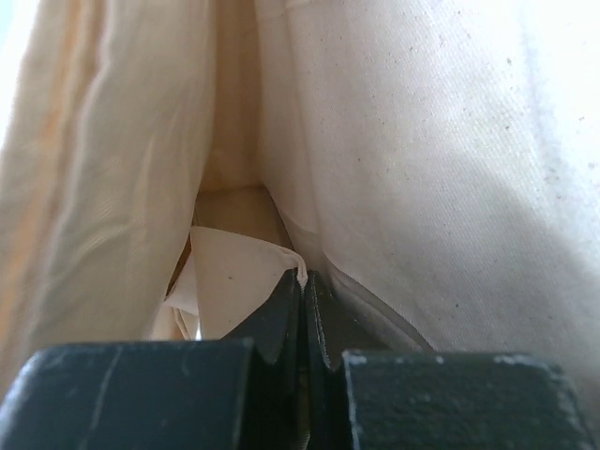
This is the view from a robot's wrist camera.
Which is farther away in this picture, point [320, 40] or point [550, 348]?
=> point [320, 40]
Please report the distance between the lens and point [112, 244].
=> about 9.4cm
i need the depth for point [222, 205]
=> about 15.7cm
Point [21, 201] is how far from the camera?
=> about 7.4cm
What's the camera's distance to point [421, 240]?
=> about 8.1cm
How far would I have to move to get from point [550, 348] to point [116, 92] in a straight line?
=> about 10.2cm
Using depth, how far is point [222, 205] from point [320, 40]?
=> about 8.0cm
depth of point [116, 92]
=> about 8.5cm
